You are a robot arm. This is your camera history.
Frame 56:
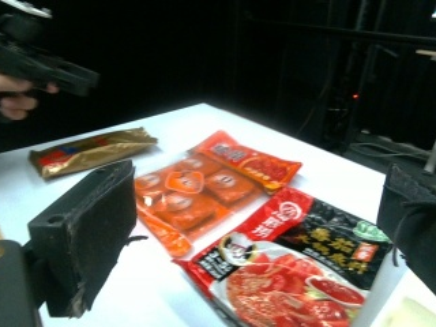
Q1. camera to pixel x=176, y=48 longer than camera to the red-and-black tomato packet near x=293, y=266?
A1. yes

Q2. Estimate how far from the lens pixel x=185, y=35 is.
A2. 1.42 metres

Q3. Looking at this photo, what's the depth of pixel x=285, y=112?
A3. 1.68 metres

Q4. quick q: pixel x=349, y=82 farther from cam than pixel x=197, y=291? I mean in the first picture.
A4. yes

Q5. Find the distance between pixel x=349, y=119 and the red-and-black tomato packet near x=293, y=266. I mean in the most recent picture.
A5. 1.57 metres

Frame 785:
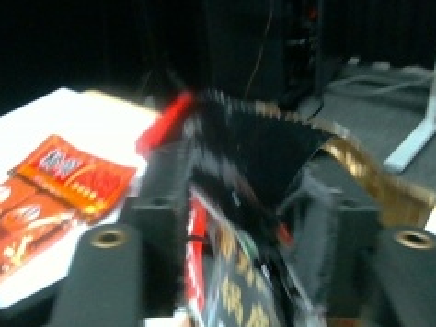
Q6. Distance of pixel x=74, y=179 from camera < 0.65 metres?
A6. yes

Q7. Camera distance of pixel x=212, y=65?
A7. 1.63 metres

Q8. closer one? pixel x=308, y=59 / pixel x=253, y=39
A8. pixel x=253, y=39

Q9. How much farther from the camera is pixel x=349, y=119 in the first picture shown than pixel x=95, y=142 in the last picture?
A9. 1.08 metres

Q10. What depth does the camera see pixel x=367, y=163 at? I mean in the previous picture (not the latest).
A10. 1.81 metres

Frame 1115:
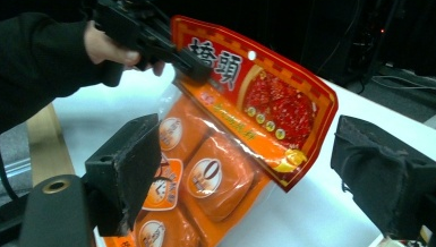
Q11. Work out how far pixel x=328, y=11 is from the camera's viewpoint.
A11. 1.38 metres

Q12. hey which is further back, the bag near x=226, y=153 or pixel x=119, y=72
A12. pixel x=119, y=72

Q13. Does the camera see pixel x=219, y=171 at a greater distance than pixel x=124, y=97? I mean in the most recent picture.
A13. no

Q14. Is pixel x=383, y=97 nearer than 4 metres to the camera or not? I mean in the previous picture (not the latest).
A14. yes

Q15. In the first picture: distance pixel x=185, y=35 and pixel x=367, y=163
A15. 1.31 metres

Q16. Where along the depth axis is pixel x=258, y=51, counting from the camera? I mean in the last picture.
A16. 0.21 metres

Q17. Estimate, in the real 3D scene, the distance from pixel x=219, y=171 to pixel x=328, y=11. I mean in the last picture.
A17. 1.48 metres

